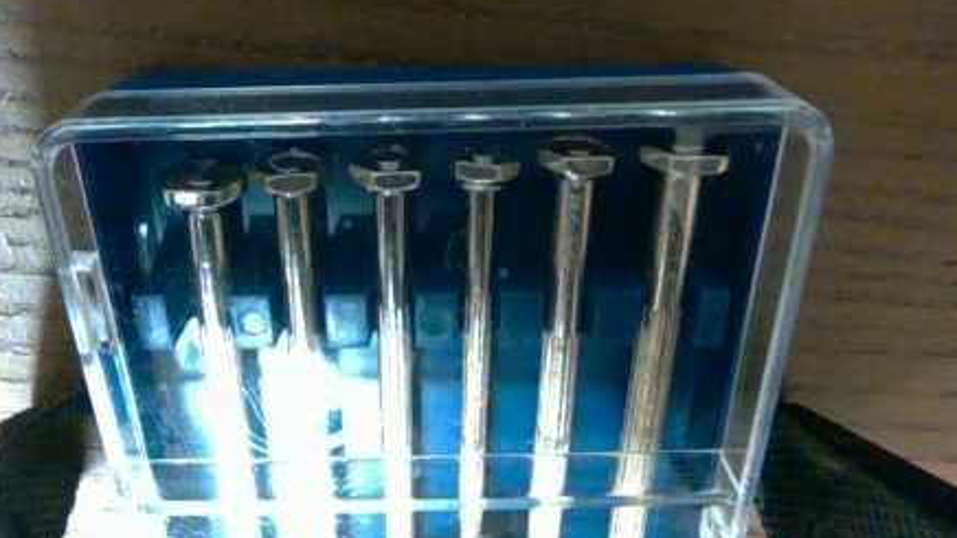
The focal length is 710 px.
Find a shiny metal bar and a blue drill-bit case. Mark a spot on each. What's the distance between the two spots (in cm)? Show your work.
Shiny metal bar: at (683, 163), depth: about 6.8 cm
Blue drill-bit case: at (317, 506), depth: about 8.6 cm
Offset across the image: about 5.5 cm
Depth offset = 8.6 - 6.8 = 1.8 cm
Total distance = sqrt(offset across the image^2 + depth offset^2) = sqrt(5.5^2 + 1.8^2) = 5.8 cm
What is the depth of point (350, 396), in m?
0.080
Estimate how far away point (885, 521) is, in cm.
6.7
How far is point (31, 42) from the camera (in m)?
0.074
